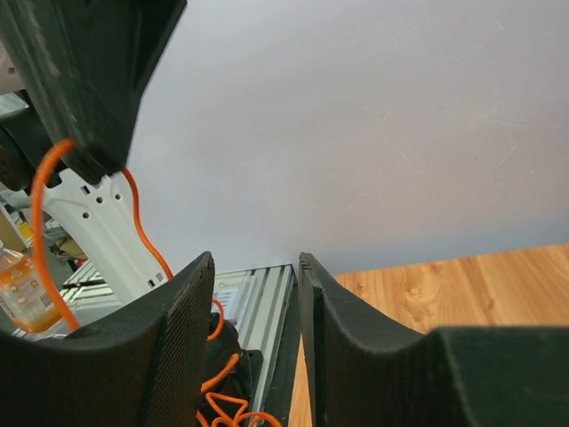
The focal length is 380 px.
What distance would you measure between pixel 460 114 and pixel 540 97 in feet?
0.339

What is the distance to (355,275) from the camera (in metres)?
0.646

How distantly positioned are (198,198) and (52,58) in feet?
1.995

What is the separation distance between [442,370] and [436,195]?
2.046 feet

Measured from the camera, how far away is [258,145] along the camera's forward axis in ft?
2.034

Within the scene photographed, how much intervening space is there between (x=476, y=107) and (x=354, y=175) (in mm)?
197

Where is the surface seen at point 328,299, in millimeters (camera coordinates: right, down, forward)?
(11, 21, 96)

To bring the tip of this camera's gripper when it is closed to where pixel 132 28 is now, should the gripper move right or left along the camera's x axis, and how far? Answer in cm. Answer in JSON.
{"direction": "left", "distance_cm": 3.7}

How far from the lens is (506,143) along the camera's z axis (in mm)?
562

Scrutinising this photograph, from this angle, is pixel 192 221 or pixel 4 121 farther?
pixel 192 221

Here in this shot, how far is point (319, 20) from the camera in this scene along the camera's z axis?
0.521 m

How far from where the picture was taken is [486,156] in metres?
0.573

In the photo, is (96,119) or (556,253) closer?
(96,119)

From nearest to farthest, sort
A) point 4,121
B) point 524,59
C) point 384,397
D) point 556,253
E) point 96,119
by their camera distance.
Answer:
point 384,397, point 96,119, point 4,121, point 524,59, point 556,253

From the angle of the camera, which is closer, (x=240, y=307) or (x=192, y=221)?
(x=240, y=307)

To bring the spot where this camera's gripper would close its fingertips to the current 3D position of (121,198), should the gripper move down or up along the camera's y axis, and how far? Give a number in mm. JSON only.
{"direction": "up", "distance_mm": 33}

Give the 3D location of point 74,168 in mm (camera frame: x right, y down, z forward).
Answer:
(-52, -11, 93)

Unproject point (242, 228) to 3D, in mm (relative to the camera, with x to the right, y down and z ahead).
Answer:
(-78, 27, 701)

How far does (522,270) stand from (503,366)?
0.609 meters

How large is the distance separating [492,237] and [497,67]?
26.7cm

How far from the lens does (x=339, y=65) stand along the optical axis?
1.788 ft

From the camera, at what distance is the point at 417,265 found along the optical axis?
2.046ft

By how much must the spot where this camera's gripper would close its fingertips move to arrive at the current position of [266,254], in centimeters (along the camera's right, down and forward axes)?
(-2.4, 5.9, 57.0)

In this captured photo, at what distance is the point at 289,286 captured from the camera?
0.672m

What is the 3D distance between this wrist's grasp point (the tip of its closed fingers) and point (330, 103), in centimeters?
46.7

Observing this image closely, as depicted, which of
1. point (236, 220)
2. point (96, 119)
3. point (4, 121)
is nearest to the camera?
point (96, 119)

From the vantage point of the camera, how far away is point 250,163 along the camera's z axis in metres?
0.637
